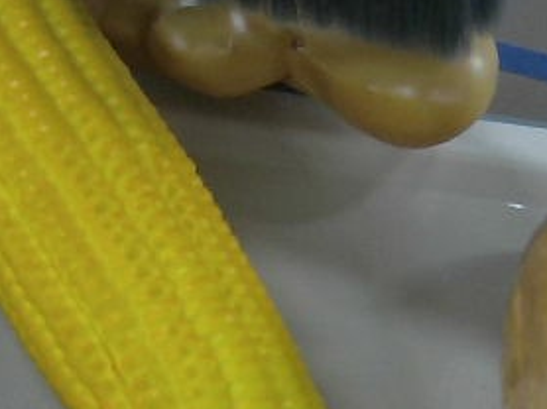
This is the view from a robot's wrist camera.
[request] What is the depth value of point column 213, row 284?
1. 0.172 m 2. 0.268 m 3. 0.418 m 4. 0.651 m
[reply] 1
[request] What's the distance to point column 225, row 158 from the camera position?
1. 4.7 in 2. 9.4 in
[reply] 2
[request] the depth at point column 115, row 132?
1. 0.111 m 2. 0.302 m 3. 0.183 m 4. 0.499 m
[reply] 3
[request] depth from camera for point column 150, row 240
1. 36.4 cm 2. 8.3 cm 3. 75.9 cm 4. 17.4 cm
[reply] 4
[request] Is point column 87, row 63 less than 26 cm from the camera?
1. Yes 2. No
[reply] 1
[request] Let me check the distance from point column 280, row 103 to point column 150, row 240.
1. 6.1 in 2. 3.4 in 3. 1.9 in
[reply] 2
